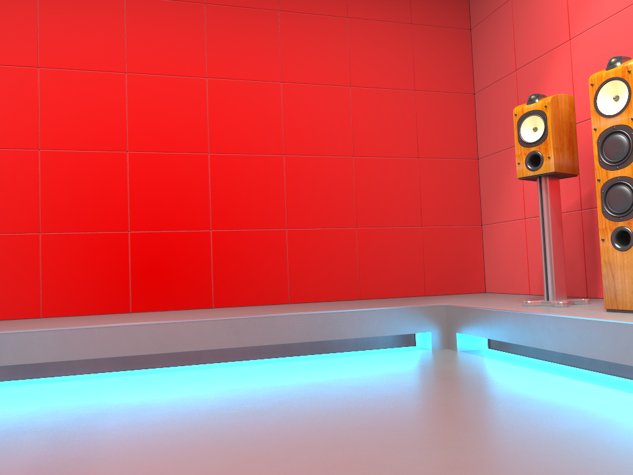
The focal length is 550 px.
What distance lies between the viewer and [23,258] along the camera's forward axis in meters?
3.21

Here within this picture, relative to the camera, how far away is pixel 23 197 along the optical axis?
323cm

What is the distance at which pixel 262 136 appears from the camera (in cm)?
367

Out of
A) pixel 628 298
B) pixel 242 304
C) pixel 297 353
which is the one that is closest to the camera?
pixel 628 298

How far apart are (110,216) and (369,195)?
172 centimetres

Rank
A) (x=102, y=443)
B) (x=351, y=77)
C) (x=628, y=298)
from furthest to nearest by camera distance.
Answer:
(x=351, y=77) > (x=628, y=298) > (x=102, y=443)

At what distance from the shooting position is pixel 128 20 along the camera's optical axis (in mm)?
3472

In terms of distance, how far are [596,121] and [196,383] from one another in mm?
2029

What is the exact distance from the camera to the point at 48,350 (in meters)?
2.49

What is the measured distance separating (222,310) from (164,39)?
1.78 metres

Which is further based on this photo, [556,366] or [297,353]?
[297,353]

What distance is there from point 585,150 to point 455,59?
1.41 metres

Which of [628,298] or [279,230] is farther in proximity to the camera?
[279,230]

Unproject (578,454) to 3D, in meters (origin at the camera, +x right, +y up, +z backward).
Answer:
(0.63, -0.53, -1.33)

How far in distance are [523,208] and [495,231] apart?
35 centimetres

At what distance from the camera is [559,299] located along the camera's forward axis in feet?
8.84

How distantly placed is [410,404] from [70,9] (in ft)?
10.1

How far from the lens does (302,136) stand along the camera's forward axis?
3747 millimetres

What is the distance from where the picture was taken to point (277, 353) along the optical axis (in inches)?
118

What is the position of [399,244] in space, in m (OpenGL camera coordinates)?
(0.59, -0.05, -3.90)

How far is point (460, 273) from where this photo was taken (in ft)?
13.2

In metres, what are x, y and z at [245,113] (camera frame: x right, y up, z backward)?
(-0.47, 0.82, -3.65)
